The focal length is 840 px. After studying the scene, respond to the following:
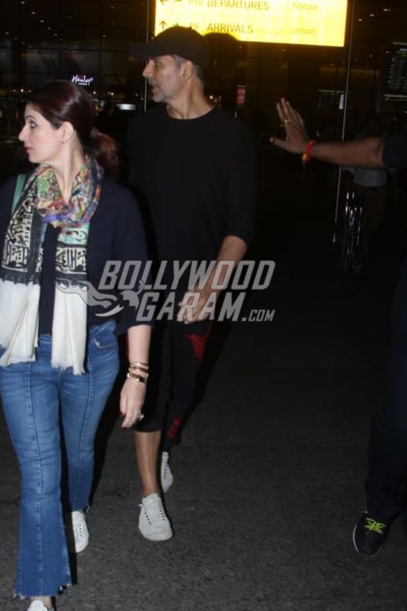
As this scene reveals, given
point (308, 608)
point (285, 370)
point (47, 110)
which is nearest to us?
point (47, 110)

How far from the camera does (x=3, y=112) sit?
3733cm

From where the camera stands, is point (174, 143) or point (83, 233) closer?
point (83, 233)

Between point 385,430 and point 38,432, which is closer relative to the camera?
point 38,432

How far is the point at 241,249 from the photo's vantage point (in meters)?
3.86

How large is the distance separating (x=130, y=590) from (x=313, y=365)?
12.5ft

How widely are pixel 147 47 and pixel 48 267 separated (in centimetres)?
136

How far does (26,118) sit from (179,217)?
111 centimetres

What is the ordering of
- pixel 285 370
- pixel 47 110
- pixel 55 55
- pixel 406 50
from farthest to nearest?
pixel 55 55
pixel 406 50
pixel 285 370
pixel 47 110

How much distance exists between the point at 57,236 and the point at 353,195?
917cm

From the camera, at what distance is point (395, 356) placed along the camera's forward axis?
3711 millimetres

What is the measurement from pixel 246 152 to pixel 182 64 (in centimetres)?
48

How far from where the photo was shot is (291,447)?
5255 mm

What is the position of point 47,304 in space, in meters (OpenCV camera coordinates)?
(-0.56, 0.00, 3.03)

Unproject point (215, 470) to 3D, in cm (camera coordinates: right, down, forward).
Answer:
(7, 96, 487)

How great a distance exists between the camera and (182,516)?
14.0ft

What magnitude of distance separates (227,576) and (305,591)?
13.6 inches

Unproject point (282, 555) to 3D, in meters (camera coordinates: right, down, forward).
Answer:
(0.37, 1.16, 3.91)

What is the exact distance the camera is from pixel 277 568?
3.78 meters

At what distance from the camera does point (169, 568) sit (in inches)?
148

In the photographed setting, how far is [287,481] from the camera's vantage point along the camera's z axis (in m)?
4.74

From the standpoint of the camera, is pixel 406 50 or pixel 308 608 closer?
pixel 308 608

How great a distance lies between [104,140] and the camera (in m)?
3.22
